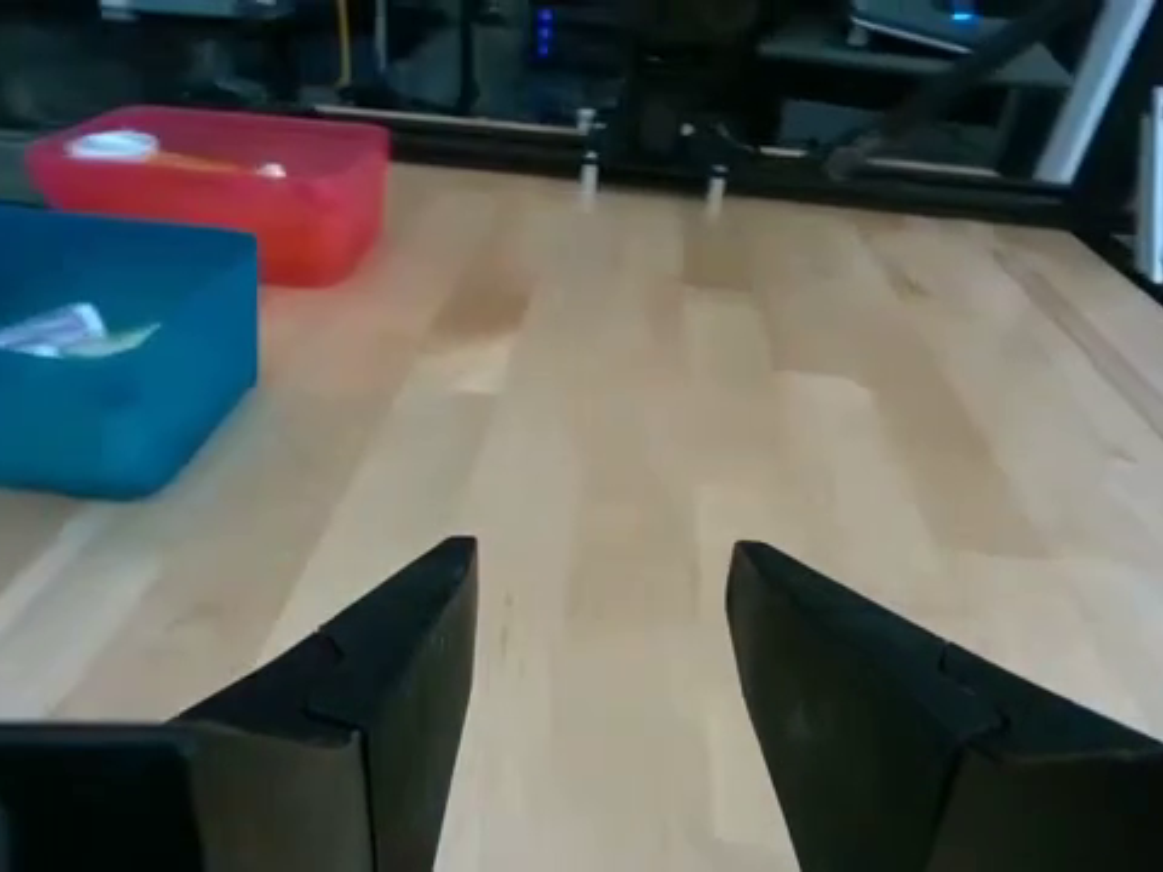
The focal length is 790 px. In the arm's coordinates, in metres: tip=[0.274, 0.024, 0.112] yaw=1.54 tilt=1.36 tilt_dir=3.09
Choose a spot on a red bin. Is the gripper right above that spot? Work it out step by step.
Red bin: pixel (289, 180)
Spot straight below the gripper: below the image
Gap right in the image ≈ -0.146 m
Gap up in the image ≈ 0.364 m
Image right, in the arm's axes = (cos(yaw), sin(yaw)) = (cos(1.54), sin(1.54)) = (0.031, 1.000)
Image up, in the arm's axes = (-sin(yaw), cos(yaw)) = (-1.000, 0.031)
Move = gap right · image right + gap up · image up = -0.146 · (0.031, 1.000) + 0.364 · (-1.000, 0.031) = (-0.369, -0.135) m
Goal = tip + move = (0.274, 0.024) + (-0.369, -0.135) = (-0.095, -0.111) m
Distance to move = √((-0.369)² + (-0.135)²) = 0.393 m
Lined up (within 0.02 m)? 0.393 ≥ 0.02, so no
